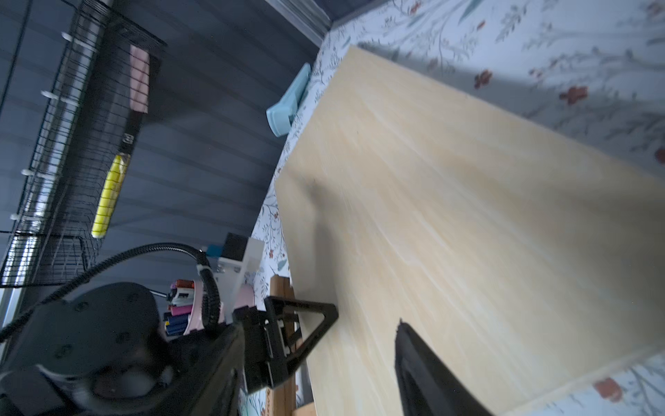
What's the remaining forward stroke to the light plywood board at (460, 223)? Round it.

9 centimeters ahead.

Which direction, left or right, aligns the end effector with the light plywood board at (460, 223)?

From what I can see, right.

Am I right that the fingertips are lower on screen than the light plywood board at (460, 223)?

Yes.

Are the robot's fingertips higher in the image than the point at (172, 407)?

Yes.

